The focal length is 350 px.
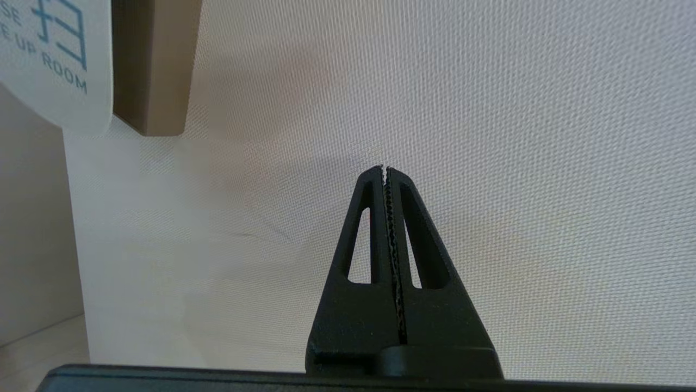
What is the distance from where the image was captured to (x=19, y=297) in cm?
70.5

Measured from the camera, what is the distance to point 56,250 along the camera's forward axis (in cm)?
70.5

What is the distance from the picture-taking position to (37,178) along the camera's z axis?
0.595 m

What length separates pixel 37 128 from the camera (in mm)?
550

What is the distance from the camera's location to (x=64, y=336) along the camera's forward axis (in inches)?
31.61

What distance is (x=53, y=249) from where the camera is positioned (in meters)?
0.697

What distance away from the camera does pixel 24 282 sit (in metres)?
0.694

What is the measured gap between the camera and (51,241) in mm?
685

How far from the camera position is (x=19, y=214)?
1.993 ft
